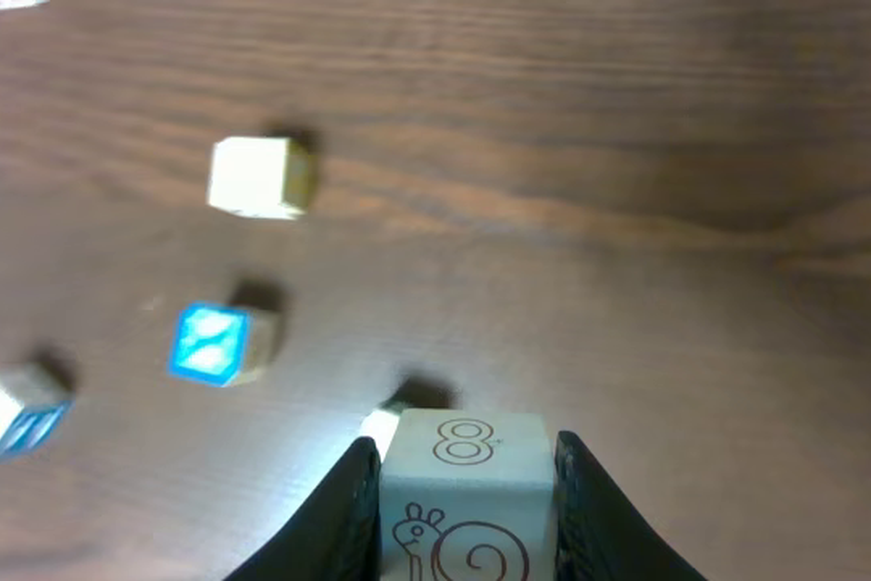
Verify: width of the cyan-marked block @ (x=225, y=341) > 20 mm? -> Yes.
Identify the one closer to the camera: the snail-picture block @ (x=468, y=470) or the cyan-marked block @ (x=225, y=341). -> The snail-picture block.
